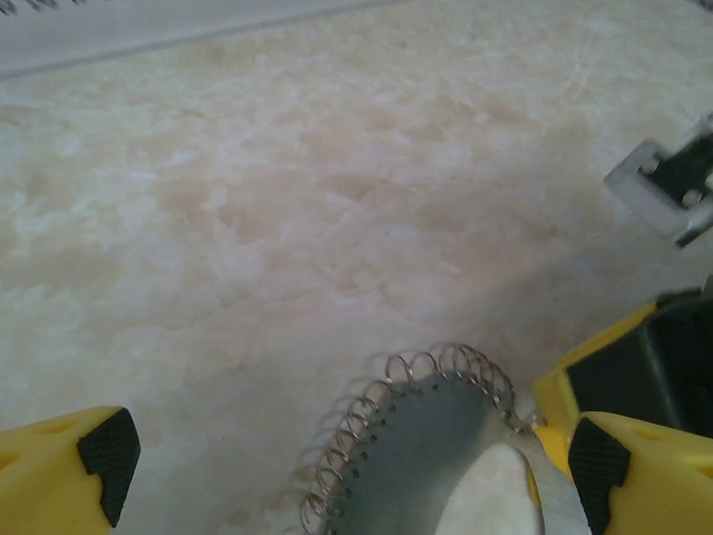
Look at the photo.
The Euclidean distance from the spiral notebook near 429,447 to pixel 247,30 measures 44.0 centimetres.
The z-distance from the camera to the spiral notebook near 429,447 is 23.2 centimetres.
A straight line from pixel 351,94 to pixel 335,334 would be 24.1 centimetres long.
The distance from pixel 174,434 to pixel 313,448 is 7.5 centimetres.
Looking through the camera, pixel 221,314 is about 27.2 centimetres away.
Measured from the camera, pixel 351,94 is 40.0 centimetres away.
